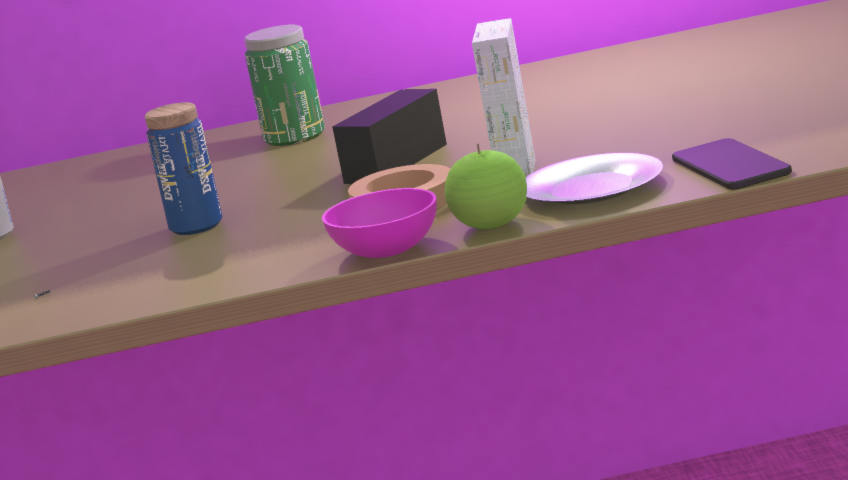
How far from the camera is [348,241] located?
1982 mm

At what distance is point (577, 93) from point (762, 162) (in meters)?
0.471

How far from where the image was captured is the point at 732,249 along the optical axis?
9.277ft

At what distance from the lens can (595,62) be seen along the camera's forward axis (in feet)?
8.584

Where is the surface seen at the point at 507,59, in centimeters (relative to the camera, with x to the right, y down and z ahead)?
(8.8, -19.0, 211.0)

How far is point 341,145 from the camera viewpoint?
2.269m

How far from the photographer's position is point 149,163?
100.02 inches

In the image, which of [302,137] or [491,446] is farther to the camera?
[491,446]

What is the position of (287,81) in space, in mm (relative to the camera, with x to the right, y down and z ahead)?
(-168, -196, 2469)

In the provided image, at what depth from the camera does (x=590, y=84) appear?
251.3 centimetres

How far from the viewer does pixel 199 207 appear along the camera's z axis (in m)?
2.193

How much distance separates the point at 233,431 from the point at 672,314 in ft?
2.111

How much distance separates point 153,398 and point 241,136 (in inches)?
16.95

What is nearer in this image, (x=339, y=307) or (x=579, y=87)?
(x=579, y=87)

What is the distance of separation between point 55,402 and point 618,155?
1.002m

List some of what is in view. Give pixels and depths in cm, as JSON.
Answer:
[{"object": "plate", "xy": [592, 177], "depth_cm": 212.2}, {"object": "jar", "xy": [183, 168], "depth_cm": 217.7}]

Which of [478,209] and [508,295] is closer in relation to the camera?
[478,209]

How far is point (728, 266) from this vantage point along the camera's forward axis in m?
2.834
